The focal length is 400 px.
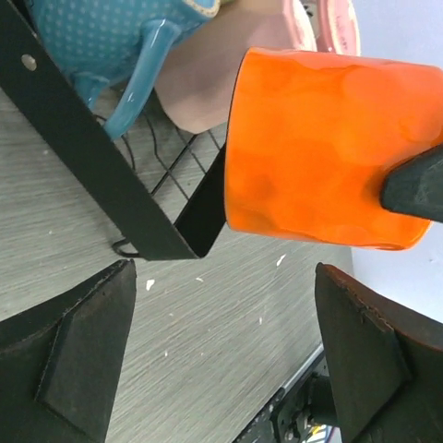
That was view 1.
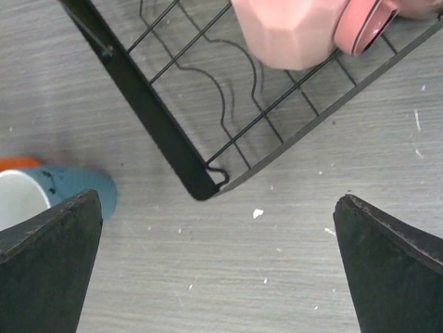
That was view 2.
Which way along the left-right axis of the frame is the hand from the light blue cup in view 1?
Right.
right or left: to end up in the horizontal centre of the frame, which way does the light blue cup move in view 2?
Right.
